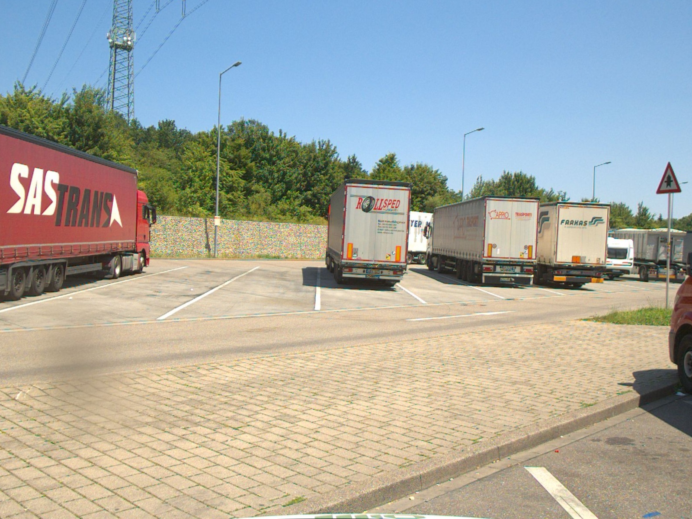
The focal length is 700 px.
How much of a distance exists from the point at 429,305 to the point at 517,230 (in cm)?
1217

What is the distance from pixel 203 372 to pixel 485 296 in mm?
20000

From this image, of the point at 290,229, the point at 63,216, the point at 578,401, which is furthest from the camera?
the point at 290,229

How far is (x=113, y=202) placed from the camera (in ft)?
80.9

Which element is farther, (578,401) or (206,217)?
(206,217)

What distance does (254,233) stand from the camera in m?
51.3

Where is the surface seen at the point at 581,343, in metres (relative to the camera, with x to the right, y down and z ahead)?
(3.81, 1.30, 11.39)

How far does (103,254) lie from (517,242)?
18.3 meters

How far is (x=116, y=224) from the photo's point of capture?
82.4 ft

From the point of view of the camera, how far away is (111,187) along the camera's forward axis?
960 inches

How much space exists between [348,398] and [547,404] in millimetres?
1979

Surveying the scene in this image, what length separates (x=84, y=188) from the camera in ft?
70.9

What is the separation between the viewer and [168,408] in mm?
6057

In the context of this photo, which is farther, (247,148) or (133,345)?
(247,148)

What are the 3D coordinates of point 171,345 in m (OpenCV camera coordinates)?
(-2.73, 1.28, 10.92)

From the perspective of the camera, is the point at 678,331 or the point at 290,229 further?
the point at 290,229

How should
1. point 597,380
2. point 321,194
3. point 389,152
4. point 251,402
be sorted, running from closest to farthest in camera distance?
point 251,402 < point 597,380 < point 321,194 < point 389,152

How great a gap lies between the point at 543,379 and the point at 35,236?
14516 millimetres

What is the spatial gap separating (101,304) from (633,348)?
12581 millimetres

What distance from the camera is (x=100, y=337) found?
11.9 metres

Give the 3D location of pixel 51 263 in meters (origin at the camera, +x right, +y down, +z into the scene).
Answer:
(-8.29, 0.09, 19.52)

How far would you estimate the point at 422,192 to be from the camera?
233 feet

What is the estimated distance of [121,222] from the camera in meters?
25.8
